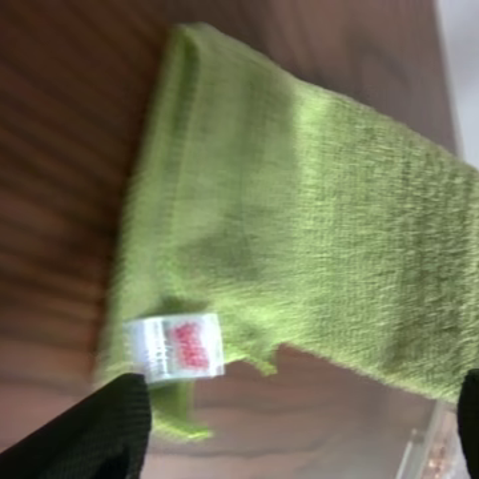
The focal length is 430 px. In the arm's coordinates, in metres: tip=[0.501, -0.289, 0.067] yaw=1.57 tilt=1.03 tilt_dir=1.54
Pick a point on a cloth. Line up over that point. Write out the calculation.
Cloth: at (312, 226)
Spot straight below the gripper: (84, 295)
Offset right in the picture ≈ 0.064 m
Offset up in the picture ≈ 0.007 m
Picture right, in the arm's axes = (cos(yaw), sin(yaw)) = (cos(1.57), sin(1.57)) = (0.001, 1.000)
Picture up, in the arm's axes = (-sin(yaw), cos(yaw)) = (-1.000, 0.001)
Move = offset right × picture right + offset up × picture up = 0.064 × (0.001, 1.000) + 0.007 × (-1.000, 0.001) = (-0.007, 0.064) m
Target = tip + move = (0.501, -0.289) + (-0.007, 0.064) = (0.494, -0.225) m
Length of the move = √((-0.007)² + 0.064²) = 0.064 m
Lined up before the move (within 0.02 m)? 0.064 ≥ 0.02, so no
